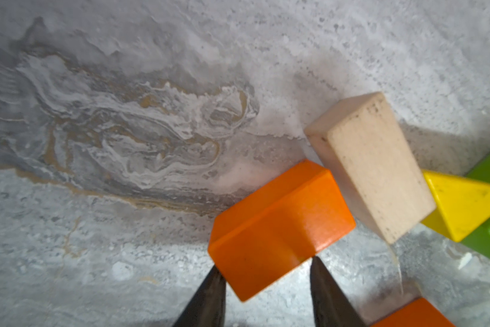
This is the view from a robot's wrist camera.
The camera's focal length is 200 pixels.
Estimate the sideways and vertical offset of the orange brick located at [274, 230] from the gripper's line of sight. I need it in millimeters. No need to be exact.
right 2, up 28
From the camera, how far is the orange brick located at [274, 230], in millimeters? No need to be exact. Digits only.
77
